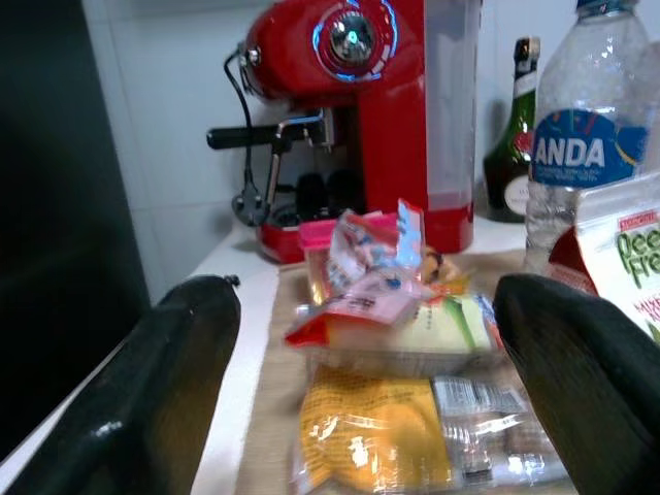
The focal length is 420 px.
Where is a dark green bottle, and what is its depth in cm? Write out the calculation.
Position in the image: (513, 134)
Endpoints: (500, 220), (521, 39)
Size in pixels = √((521 − 500)² + (220 − 39)²) = 182 px
Physical size ≈ 22.7 cm
Depth = focal length × physical size ÷ size in pixels = 420 × 22.7 ÷ 182 = 52.4 cm
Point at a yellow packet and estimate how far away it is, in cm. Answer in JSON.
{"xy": [377, 438], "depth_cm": 16.5}
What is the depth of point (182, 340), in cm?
6.7
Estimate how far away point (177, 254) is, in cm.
65.9
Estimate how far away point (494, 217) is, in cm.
56.8
